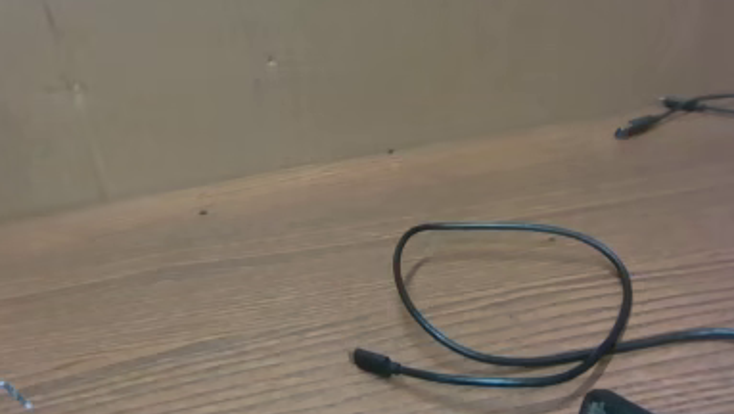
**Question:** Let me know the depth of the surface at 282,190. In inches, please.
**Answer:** 23.3

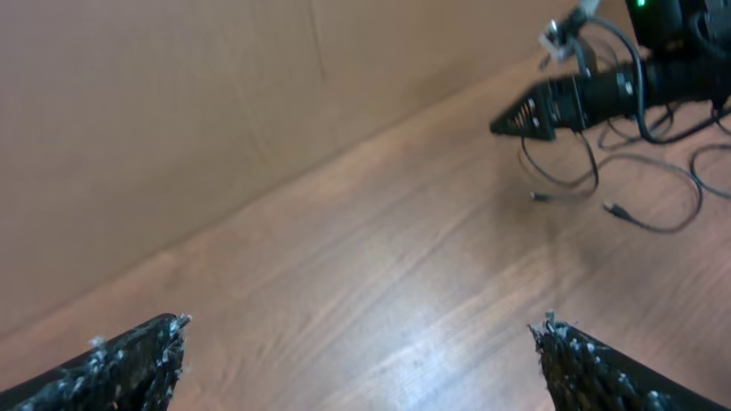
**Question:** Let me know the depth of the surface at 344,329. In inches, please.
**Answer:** 22.4

